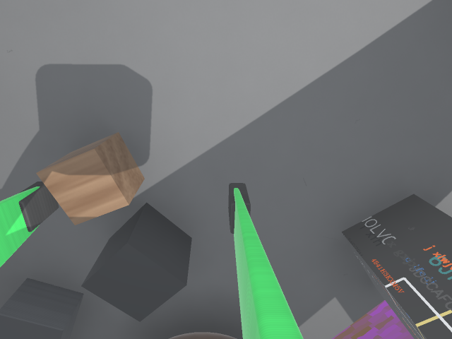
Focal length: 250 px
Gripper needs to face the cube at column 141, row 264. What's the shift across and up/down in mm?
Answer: Left: 1 millimeter and down: 36 millimeters.
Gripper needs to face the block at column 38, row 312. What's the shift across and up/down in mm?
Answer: Left: 87 millimeters and down: 97 millimeters.
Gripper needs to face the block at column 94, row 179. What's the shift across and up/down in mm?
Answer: Left: 22 millimeters and up: 12 millimeters.
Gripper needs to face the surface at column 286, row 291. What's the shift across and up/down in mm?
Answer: Right: 99 millimeters and down: 107 millimeters.
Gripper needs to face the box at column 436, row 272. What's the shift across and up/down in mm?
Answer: Right: 155 millimeters and down: 33 millimeters.
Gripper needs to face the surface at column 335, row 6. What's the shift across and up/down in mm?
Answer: Right: 103 millimeters and up: 95 millimeters.
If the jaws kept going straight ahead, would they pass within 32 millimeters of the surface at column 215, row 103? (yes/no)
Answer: No.
